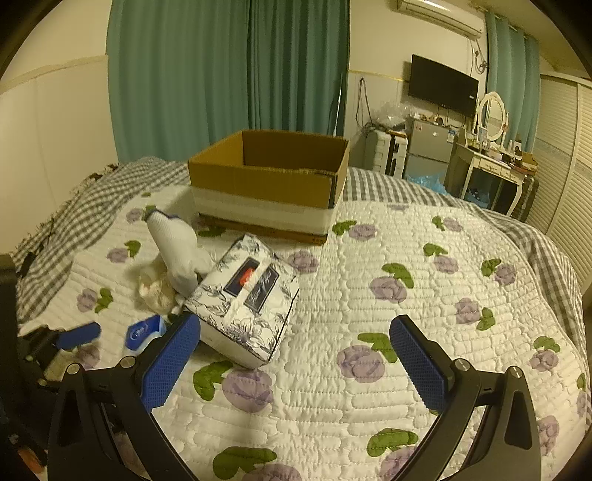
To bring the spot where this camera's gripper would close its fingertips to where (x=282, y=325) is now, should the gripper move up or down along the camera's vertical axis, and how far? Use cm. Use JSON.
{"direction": "down", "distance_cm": 3.1}

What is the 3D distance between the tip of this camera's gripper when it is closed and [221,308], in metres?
0.07

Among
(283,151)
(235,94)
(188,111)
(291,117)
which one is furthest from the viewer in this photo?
(291,117)

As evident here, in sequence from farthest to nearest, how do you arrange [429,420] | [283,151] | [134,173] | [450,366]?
[134,173], [283,151], [429,420], [450,366]

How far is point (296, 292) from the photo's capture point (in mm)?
229

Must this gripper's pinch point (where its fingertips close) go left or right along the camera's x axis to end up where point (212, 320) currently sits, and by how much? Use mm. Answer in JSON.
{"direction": "left", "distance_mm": 64}

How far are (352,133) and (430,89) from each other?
35.29 inches

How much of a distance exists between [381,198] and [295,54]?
1994 millimetres

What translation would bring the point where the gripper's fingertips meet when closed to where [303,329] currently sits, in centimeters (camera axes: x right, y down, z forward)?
(0.7, 5.0, 10.2)

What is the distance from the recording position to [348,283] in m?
0.28

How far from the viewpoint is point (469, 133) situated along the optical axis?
144.8 cm

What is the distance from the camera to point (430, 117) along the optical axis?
1.49m

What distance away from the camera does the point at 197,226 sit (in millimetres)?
359

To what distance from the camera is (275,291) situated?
0.682ft

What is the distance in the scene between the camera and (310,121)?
6.298 ft

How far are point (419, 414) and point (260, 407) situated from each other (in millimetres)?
145

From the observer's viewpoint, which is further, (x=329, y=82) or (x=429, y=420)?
(x=329, y=82)

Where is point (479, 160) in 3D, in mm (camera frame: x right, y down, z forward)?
(1539, -737, 1339)

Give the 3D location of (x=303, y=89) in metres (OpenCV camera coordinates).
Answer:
(0.071, -1.458, 1.726)

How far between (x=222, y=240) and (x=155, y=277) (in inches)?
5.20

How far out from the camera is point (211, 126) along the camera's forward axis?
53.23 inches

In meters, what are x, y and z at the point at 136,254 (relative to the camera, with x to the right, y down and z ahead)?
(-0.253, 0.010, 0.299)

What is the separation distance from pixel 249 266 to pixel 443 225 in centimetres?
35.4

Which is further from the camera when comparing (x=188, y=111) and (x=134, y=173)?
(x=188, y=111)

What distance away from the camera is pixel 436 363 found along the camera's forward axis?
0.06 m

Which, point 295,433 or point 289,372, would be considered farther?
point 289,372

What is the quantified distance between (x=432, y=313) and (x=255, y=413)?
0.734 feet
